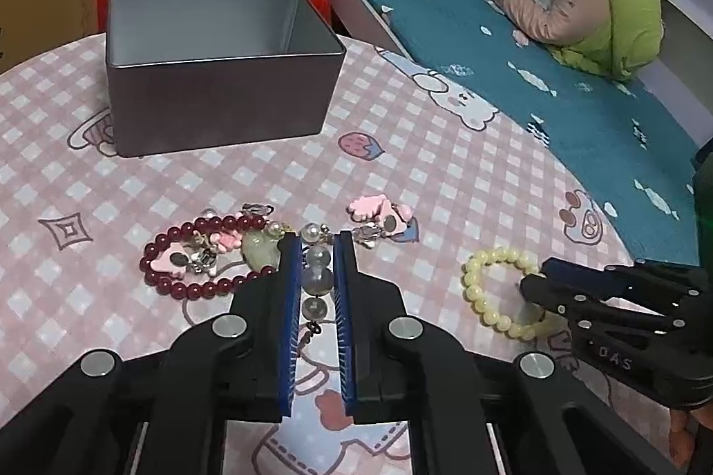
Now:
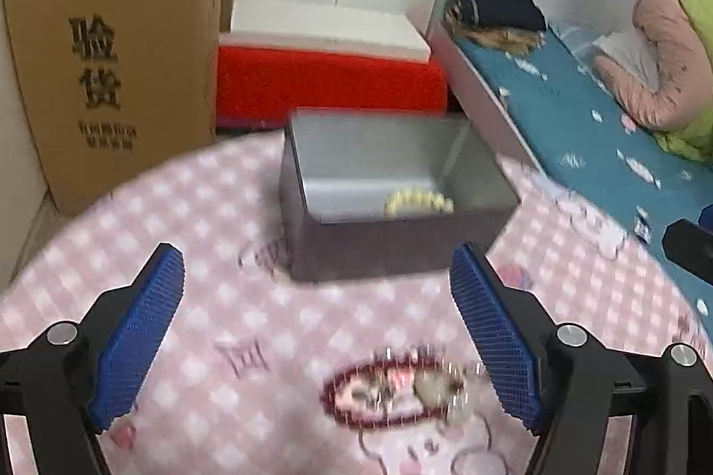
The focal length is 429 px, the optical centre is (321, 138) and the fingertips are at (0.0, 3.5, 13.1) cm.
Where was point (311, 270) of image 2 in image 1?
[136, 141]
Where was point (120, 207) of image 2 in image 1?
out of view
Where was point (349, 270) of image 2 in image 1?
[178, 141]
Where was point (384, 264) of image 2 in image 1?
[216, 135]
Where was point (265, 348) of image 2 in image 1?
[87, 219]
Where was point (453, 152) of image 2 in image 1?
[288, 18]
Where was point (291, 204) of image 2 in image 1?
[108, 71]
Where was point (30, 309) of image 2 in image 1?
out of view
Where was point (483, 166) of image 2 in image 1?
[310, 24]
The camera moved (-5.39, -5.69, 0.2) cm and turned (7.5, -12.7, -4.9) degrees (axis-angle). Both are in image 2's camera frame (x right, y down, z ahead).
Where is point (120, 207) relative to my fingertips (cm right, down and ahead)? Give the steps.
Match in image 1: out of view, so can't triangulate
Depth by eye ≈ 28.4 cm
Right of the camera ≈ -14.6 cm
Down from the camera ≈ 5.0 cm
Offset = (right, down, depth) − fingertips = (-14.6, 5.0, 28.4) − (0.0, 3.5, 13.1) = (-14.6, 1.5, 15.3) cm
Between the fingers? no
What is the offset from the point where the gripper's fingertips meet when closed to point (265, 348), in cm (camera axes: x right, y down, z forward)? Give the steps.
Match in image 1: (87, 219)
Lens distortion: too large to triangulate
Depth by eye ≈ 22.3 cm
Right of the camera ≈ -3.2 cm
Down from the camera ≈ 12.1 cm
Offset = (right, down, depth) − fingertips = (-3.2, 12.1, 22.3) − (0.0, 3.5, 13.1) = (-3.2, 8.6, 9.2) cm
Between the fingers? no
